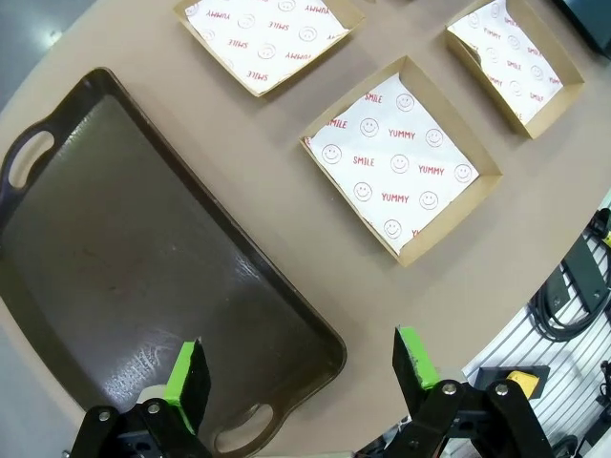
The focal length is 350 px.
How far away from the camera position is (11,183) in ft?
0.986

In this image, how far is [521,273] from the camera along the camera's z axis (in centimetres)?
31.7

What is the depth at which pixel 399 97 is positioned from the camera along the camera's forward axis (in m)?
0.307

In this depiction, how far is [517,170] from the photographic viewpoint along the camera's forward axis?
1.018 feet

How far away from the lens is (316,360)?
31.1 cm

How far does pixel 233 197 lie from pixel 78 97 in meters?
0.208

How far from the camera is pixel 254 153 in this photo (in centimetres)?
31.0

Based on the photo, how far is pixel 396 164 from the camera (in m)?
0.311

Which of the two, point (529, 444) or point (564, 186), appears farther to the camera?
point (564, 186)

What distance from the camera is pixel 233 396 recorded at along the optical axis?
0.318 m

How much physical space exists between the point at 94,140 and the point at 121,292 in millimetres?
160

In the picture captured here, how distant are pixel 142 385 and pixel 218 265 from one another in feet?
0.537

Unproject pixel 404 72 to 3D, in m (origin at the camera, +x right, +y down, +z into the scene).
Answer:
(0.094, -0.152, 0.293)

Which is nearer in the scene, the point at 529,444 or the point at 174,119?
the point at 529,444

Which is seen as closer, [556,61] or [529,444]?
[529,444]

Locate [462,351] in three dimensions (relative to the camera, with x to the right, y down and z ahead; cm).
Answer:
(16.3, 12.2, 31.9)

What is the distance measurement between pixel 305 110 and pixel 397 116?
87 mm

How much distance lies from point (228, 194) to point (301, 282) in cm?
10.5

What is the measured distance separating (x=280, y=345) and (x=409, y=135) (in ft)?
0.771

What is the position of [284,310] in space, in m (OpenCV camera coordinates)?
(-0.019, 0.071, 0.314)

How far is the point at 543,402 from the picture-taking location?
472 mm
